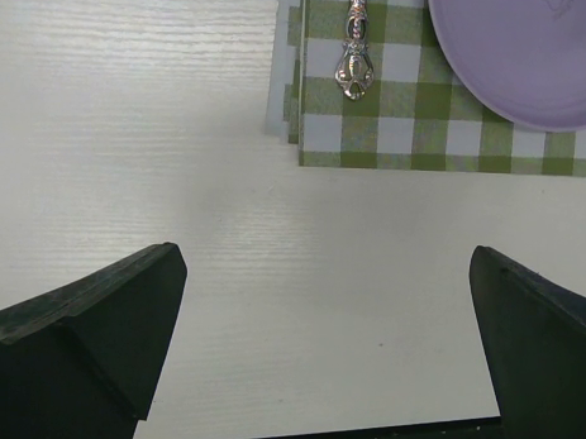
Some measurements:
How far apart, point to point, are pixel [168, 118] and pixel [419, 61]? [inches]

6.6 inches.

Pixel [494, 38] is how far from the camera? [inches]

12.5 inches.

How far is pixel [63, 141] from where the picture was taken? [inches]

12.3 inches.

